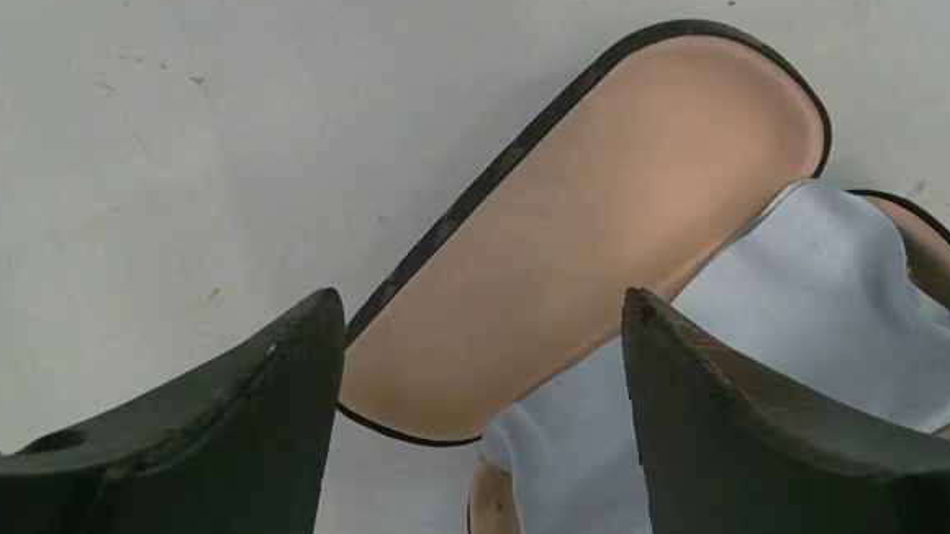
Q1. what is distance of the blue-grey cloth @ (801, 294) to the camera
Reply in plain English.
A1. The camera is 17.5 cm from the blue-grey cloth.

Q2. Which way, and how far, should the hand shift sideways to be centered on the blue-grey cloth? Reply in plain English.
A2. Close to 7.9 cm to the right.

